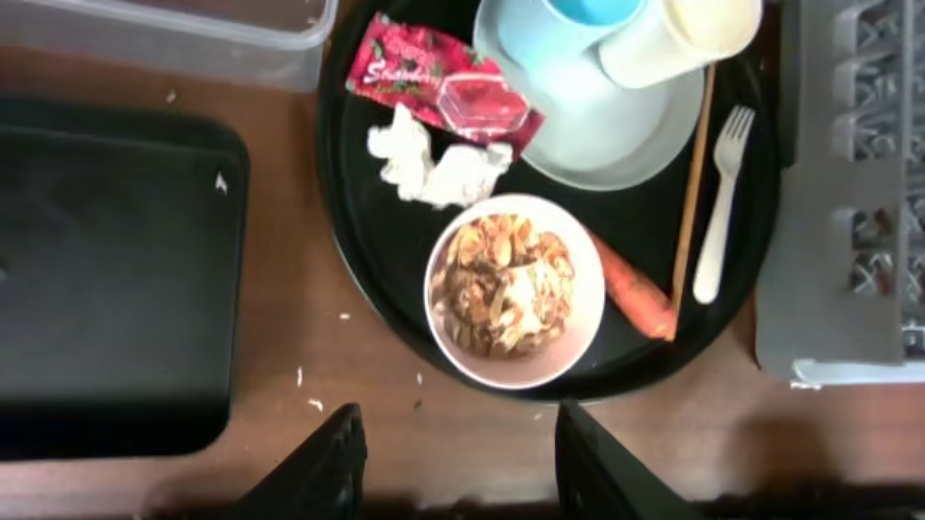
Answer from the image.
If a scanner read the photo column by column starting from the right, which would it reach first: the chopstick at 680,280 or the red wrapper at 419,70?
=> The chopstick.
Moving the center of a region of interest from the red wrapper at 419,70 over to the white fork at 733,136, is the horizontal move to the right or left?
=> Right.
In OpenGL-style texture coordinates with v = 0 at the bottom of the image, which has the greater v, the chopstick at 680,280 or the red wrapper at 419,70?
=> The red wrapper.
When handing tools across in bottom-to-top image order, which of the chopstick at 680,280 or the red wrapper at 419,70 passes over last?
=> The red wrapper.
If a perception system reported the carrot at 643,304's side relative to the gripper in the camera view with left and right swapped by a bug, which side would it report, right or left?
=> Left.
